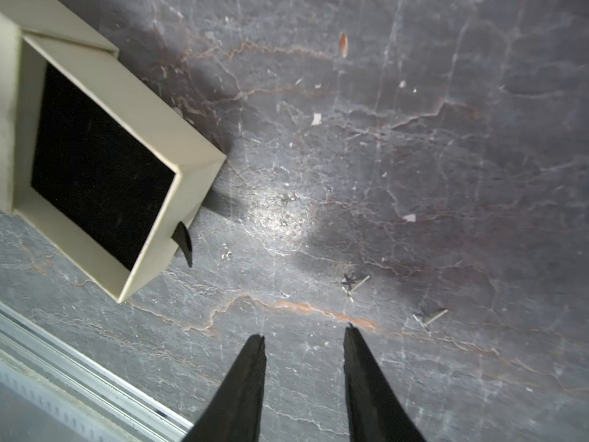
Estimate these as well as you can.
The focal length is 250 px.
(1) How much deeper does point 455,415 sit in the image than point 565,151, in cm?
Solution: 5.0 centimeters farther.
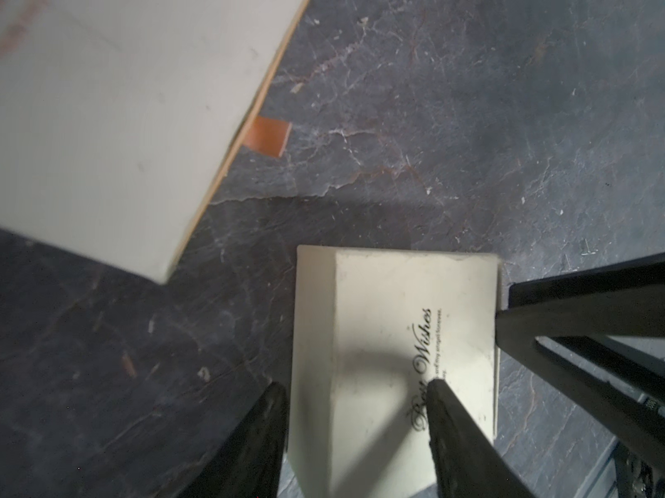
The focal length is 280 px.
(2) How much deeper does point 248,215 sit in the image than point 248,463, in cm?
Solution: 3.1 centimeters farther.
